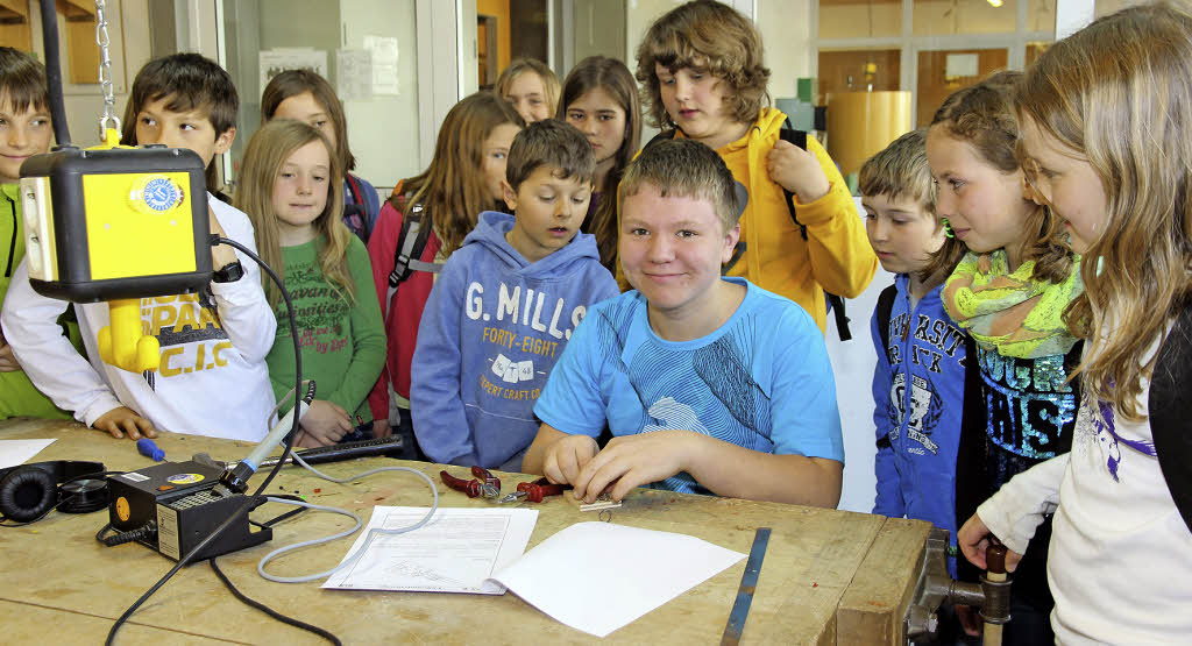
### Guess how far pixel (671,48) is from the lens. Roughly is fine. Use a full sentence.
The range from the camera to pixel (671,48) is 2.1m.

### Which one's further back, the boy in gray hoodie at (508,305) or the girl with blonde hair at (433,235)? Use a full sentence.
Depth comparison of the boy in gray hoodie at (508,305) and the girl with blonde hair at (433,235): the farther is the girl with blonde hair.

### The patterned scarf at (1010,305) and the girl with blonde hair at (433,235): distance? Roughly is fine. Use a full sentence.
The distance of the patterned scarf at (1010,305) from the girl with blonde hair at (433,235) is about 1.2m.

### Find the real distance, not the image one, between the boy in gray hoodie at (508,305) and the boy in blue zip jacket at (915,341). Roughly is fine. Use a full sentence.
distance from the boy in gray hoodie at (508,305) to the boy in blue zip jacket at (915,341) is roughly 0.7m

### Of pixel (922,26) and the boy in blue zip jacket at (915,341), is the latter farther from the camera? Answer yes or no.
No.

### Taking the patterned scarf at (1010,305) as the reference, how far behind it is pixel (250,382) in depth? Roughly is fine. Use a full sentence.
The difference in camera distance, pixel (250,382) minus the patterned scarf at (1010,305), is 0.4m.

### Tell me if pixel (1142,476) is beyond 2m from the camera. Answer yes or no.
No.

